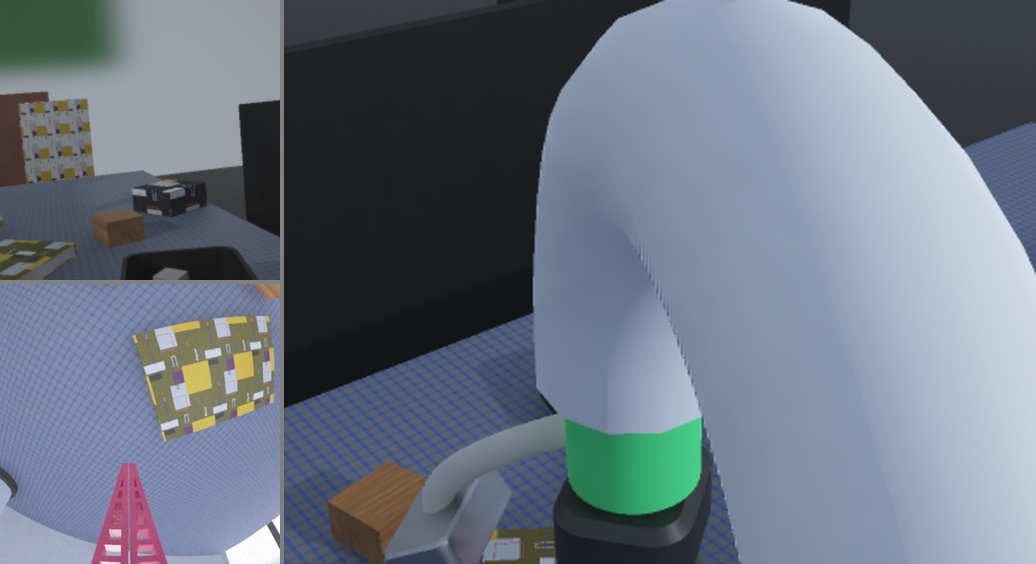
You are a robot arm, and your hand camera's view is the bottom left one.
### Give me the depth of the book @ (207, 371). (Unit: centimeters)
17.8 centimeters

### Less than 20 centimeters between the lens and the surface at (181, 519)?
no

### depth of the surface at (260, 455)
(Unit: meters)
0.286 meters

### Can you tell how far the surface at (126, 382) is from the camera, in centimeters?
19.2 centimeters

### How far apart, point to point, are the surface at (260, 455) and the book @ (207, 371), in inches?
10.0 inches

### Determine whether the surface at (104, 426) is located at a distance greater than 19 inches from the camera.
no

